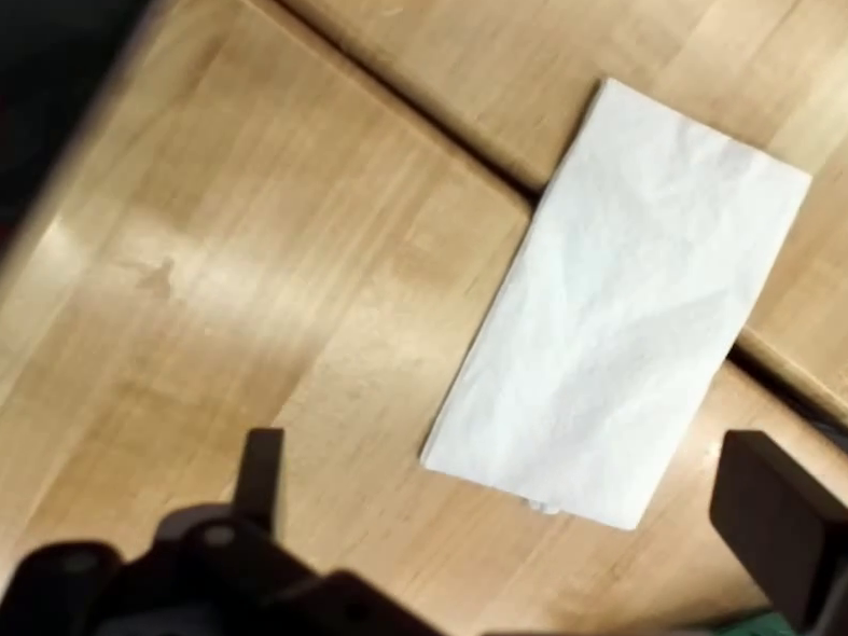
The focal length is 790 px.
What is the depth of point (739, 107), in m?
0.269
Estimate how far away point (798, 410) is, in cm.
35.4
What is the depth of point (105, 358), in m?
0.249
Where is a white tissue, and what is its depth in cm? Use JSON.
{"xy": [668, 205], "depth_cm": 26.8}
